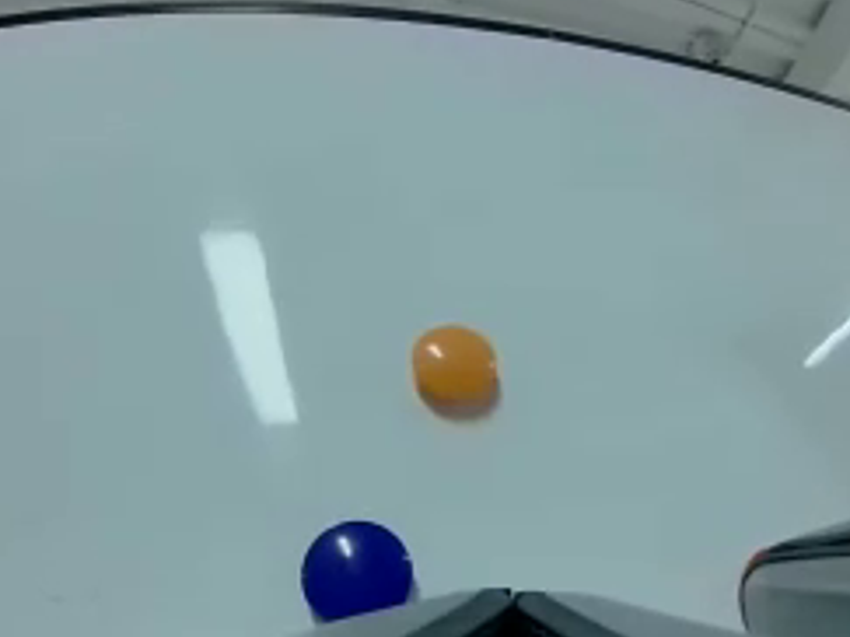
Ranking the blue magnet located at (358,568) and the orange magnet located at (456,369) by depth, the farther comes out as the orange magnet.
The width across the orange magnet located at (456,369) works out to 0.029 meters.
